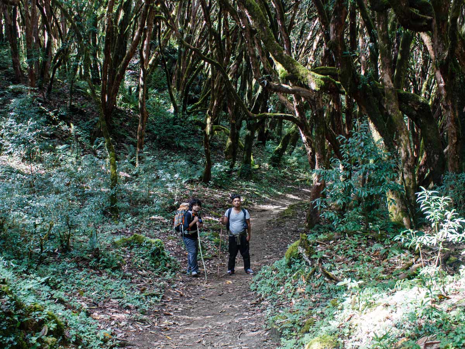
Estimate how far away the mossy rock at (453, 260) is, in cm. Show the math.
Edge pixels: (446, 260), (461, 261)
True span ≈ 23.1 cm
Apparent span = √((461 − 446)² + (261 − 260)²) = 15 px
Focal length ≈ 350 px
Depth = focal length × true span / apparent span = 350 × 23.1 / 15 = 539.0 cm
